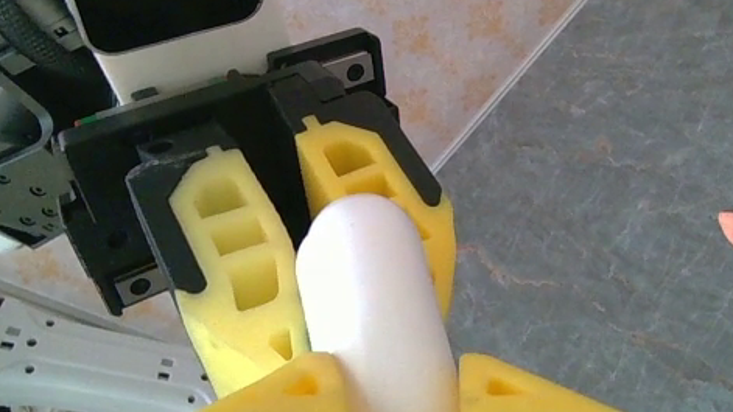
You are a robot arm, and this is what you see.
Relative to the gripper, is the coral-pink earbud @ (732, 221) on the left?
nope
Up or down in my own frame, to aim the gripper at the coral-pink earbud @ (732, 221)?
down
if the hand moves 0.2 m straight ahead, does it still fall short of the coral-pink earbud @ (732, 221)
yep
